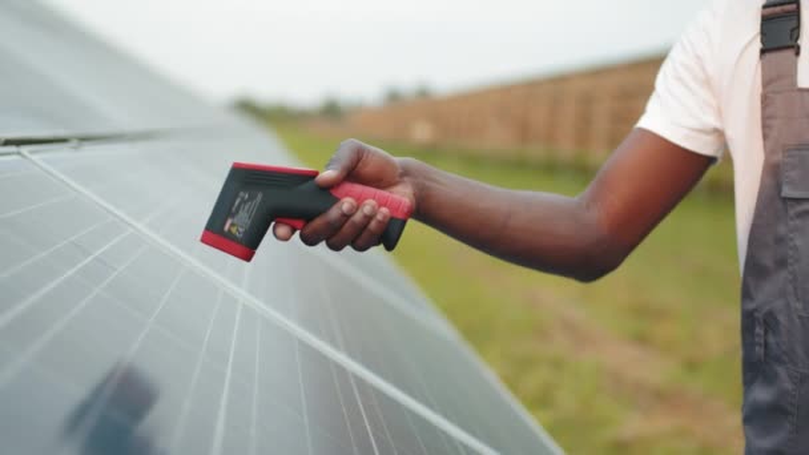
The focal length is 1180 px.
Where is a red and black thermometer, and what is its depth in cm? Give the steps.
Pixel: (285, 205)
Edge pixels: (213, 210), (407, 200)
Size in the image = √((407 − 213)² + (210 − 200)²) = 194 px
Actual size ≈ 14.5 cm
Distance = focal length × actual size ÷ size in the image = 1180 × 14.5 ÷ 194 = 88.2 cm
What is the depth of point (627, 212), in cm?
104.5
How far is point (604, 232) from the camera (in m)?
1.050
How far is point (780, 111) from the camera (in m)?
0.905
